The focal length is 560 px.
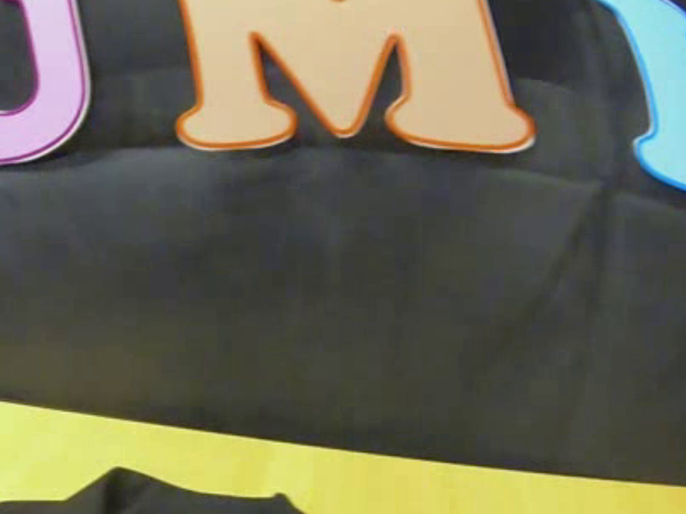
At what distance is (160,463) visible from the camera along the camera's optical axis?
1.605 feet

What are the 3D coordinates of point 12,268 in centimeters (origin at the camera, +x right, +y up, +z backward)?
(-41.1, 0.1, -63.4)

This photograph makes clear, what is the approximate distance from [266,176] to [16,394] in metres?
0.491

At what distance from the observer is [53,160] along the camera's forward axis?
0.606m

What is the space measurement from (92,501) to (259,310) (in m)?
0.307

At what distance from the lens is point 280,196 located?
602mm

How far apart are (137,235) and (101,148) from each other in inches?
4.87

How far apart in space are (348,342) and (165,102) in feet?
1.152

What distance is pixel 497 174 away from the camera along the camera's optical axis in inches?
22.73

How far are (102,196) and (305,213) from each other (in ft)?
0.755

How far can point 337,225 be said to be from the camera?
0.601 metres

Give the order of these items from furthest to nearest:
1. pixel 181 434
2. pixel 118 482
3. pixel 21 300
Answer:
pixel 21 300 → pixel 181 434 → pixel 118 482

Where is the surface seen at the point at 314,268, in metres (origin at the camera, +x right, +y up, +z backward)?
(-0.032, -0.014, -0.612)

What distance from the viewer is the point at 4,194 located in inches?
24.27

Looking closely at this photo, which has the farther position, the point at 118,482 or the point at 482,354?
the point at 482,354

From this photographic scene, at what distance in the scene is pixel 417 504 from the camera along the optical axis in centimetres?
46.6

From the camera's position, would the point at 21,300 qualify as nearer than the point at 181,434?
No

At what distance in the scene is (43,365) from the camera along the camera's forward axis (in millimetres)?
656

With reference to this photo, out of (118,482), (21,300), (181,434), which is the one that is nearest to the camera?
(118,482)

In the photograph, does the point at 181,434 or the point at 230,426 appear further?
the point at 230,426

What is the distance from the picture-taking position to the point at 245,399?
25.34 inches

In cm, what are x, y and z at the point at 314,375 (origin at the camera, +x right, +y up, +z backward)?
(-3.3, -15.1, -63.2)

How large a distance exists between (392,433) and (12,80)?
0.651 m
